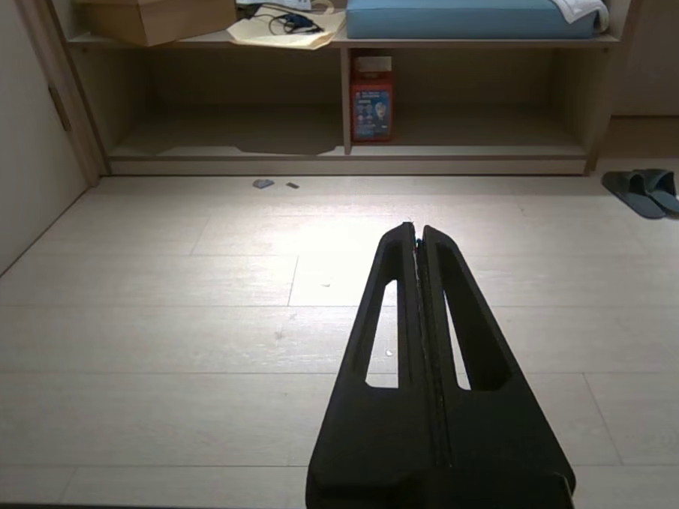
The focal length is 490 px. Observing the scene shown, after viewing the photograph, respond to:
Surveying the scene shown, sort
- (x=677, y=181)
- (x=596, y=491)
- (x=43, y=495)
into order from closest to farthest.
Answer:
(x=596, y=491)
(x=43, y=495)
(x=677, y=181)

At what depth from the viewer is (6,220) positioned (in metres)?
1.311

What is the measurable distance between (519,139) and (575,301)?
2.501 ft

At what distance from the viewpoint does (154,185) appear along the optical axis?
64.04 inches

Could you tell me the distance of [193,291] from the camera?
118.9 cm

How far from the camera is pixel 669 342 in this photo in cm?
97.2

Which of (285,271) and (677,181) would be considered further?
(677,181)

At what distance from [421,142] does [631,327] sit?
0.914 metres

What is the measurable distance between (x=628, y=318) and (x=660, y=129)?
120.8cm

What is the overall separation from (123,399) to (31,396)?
0.181m

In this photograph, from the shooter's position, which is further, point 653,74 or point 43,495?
point 653,74

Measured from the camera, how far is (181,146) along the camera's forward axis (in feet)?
5.581

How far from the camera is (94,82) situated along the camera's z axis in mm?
1585

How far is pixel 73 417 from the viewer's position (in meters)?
0.925

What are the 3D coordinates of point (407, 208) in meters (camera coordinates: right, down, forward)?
(0.205, -0.139, 1.450)

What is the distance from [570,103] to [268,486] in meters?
1.567

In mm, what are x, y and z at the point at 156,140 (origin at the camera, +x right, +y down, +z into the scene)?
(-628, -396, 1740)

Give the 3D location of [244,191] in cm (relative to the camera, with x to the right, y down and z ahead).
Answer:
(-29.7, -20.2, 157.7)

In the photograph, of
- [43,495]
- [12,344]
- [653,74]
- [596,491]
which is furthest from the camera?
[653,74]

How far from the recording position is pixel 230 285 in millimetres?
1197

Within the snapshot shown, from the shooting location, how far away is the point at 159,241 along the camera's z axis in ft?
4.490

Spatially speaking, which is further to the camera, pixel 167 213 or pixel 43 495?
pixel 167 213

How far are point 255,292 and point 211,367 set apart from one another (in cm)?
22.9
